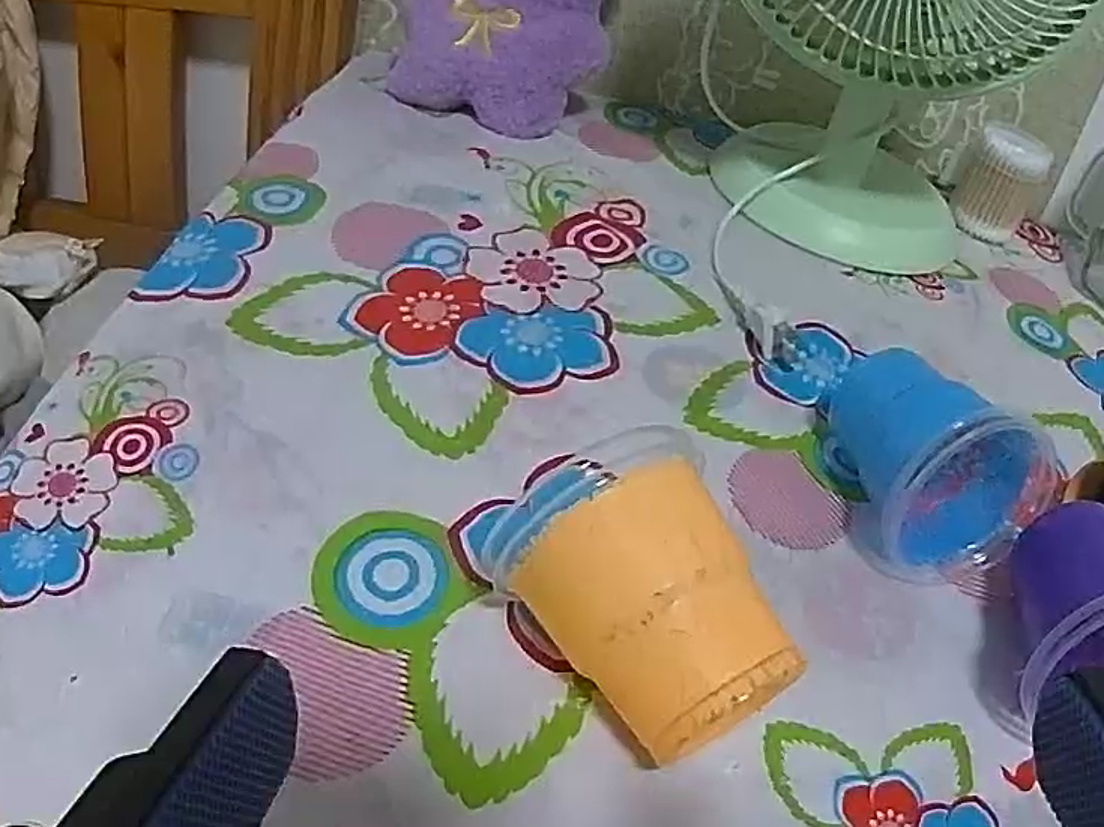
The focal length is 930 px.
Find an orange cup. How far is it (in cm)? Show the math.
Location: (654, 604)
Edge pixels: (559, 649), (739, 541)
Size in pixels = √((739 − 559)² + (649 − 541)²) = 210 px
Real size ≈ 6.0 cm
Depth = focal length × real size / size in pixels = 930 × 6.0 / 210 = 26.6 cm
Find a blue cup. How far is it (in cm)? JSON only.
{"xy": [923, 457], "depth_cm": 32.5}
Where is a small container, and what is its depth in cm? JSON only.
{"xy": [999, 180], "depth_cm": 62.2}
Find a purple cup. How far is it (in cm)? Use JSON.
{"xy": [1095, 604], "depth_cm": 27.4}
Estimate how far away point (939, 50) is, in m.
0.442
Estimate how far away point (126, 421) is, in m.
0.312
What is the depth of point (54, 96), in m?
0.644
